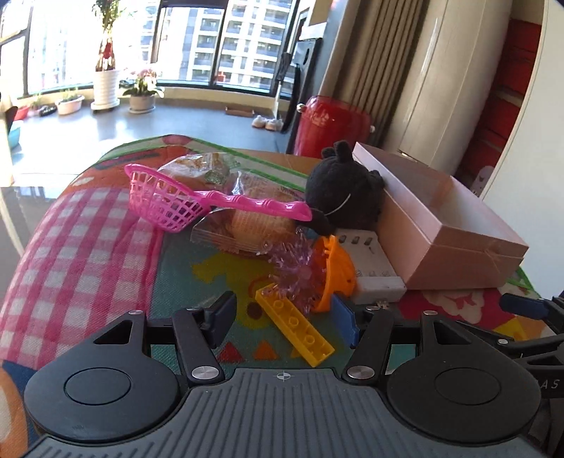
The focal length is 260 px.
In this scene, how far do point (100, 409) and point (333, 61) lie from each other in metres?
1.13

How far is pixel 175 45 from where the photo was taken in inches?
78.57

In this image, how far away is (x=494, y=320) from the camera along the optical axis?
210mm

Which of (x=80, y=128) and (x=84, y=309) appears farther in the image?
(x=80, y=128)

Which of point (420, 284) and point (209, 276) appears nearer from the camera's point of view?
point (209, 276)

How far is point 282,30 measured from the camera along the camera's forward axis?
206.9 centimetres

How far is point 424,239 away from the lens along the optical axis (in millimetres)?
188

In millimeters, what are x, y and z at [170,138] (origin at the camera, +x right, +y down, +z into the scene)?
(-173, -141, 356)

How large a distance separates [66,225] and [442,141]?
104.2cm

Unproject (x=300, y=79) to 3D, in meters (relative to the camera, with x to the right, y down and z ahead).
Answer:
(0.090, -0.877, 1.339)

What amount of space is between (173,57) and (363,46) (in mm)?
2175

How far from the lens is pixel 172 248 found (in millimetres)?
197

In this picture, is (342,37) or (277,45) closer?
(342,37)

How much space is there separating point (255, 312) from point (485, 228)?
0.33m

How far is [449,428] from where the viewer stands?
0.04m

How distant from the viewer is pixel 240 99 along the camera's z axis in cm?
237.9

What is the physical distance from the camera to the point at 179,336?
0.246 ft
